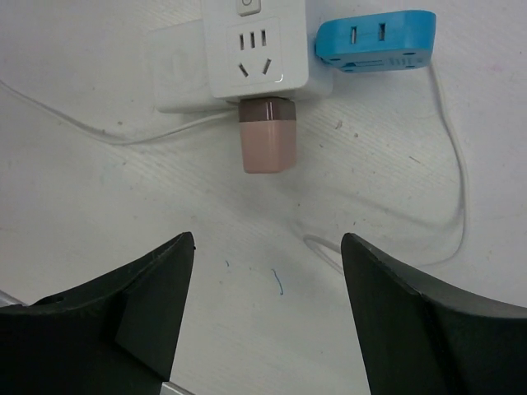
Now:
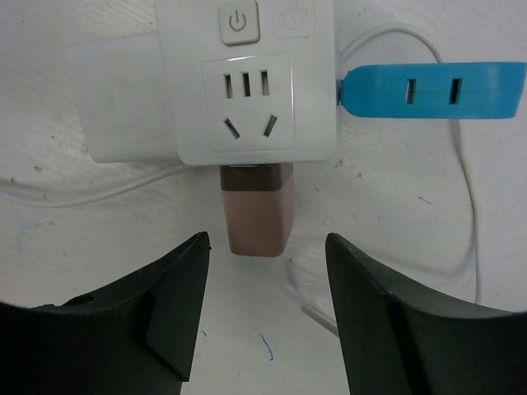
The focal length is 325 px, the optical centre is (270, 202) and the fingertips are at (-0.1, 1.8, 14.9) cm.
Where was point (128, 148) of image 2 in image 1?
[180, 98]
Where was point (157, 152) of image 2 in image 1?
[199, 99]
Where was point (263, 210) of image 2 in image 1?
[267, 136]
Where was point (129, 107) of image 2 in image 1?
[183, 69]
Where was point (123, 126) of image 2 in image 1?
[178, 82]
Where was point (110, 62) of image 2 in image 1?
[172, 41]
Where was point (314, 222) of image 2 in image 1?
[319, 173]
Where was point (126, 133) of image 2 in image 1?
[180, 87]
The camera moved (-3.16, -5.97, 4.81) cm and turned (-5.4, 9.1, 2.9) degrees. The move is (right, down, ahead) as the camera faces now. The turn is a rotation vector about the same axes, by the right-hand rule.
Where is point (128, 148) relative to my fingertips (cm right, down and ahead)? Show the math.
Match in image 1: (180, 98)
Lens distortion: small
Corrected for the turn = (180, 98) rotated by (5.4, -9.1, -2.9) degrees = (110, 62)
Disparity in y = 62 − 148 = -86 px
Pixels from centre = 62 − 202 = -140 px
Depth = (focal length × move down − pixels from centre × move ahead) / disparity = (325 × (-5.97) − (-140) × 4.81) / (-86) = (-1940.25 − (-673.4)) / (-86) = -1266.85 / (-86) = 14.7 cm
Right of the camera = (x − centre x) × depth / focal length = (128 − 270) × 14.7 / 325 = -6.4 cm
Down from the camera = (y − centre y) × depth / focal length = (148 − 202) × 14.7 / 325 = -2.4 cm
From the fingertips = (right, down, depth) − fingertips = (-6.4, -2.4, 14.7) − (-0.1, 1.8, 14.9) = (-6.3, -4.2, -0.2) cm
Would the fingertips close on that exact spot? no
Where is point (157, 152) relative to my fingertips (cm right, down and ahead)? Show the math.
Match in image 1: (199, 99)
Lens distortion: small
Corrected for the turn = (199, 99) rotated by (5.4, -9.1, -2.9) degrees = (132, 63)
Disparity in y = 63 − 152 = -89 px
Pixels from centre = 63 − 202 = -139 px
Depth = (focal length × move down − pixels from centre × move ahead) / disparity = (325 × (-5.97) − (-139) × 4.81) / (-89) = (-1940.25 − (-668.59)) / (-89) = -1271.66 / (-89) = 14.3 cm
Right of the camera = (x − centre x) × depth / focal length = (157 − 270) × 14.3 / 325 = -5.0 cm
Down from the camera = (y − centre y) × depth / focal length = (152 − 202) × 14.3 / 325 = -2.2 cm
From the fingertips = (right, down, depth) − fingertips = (-5.0, -2.2, 14.3) − (-0.1, 1.8, 14.9) = (-4.9, -4.0, -0.6) cm
Would the fingertips close on that exact spot? no
